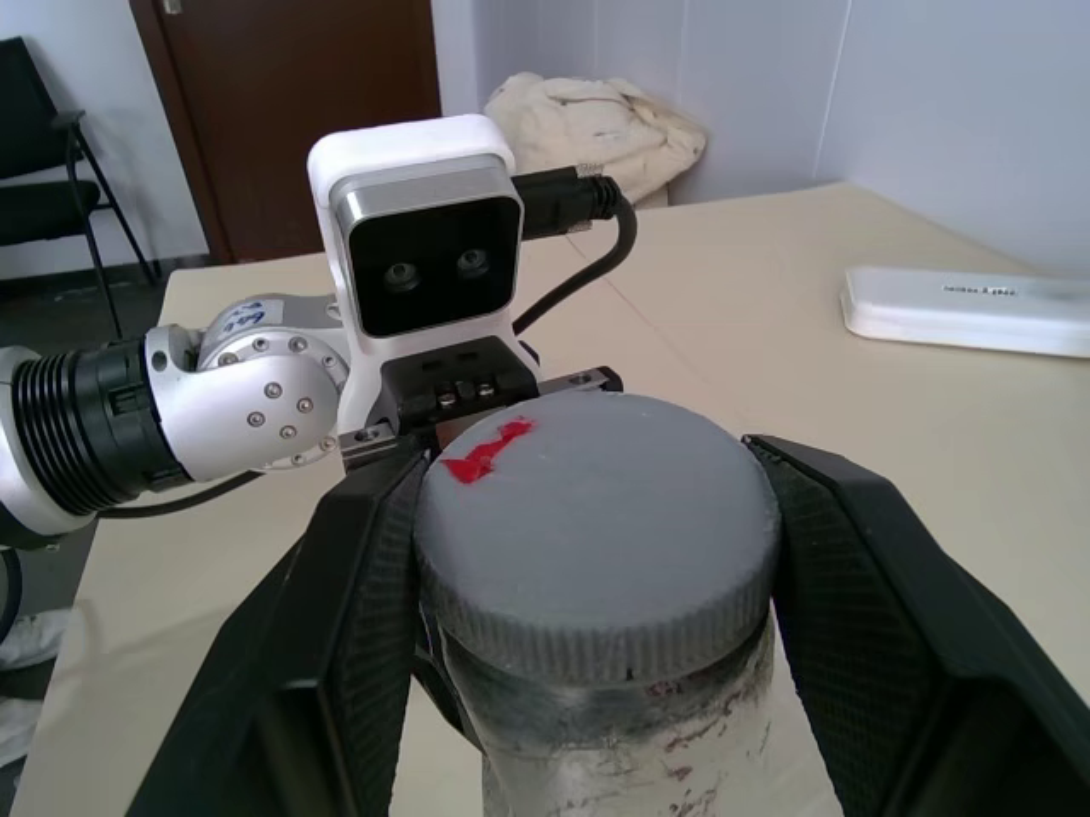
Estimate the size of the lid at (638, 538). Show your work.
True size ≈ 4.4 cm
Edge pixels: (416, 538), (777, 538)
Size in pixels = 777 − 416 = 361 px
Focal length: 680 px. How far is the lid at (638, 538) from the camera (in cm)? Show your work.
Distance = focal length × true size / size in pixels = 680 × 4.4 / 361 = 8.3 cm
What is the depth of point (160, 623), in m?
0.335
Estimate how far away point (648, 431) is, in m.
0.097
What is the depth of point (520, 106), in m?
1.062
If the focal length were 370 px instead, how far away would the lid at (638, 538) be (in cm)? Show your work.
Distance = focal length × true size / size in pixels = 370 × 4.4 / 361 = 4.5 cm
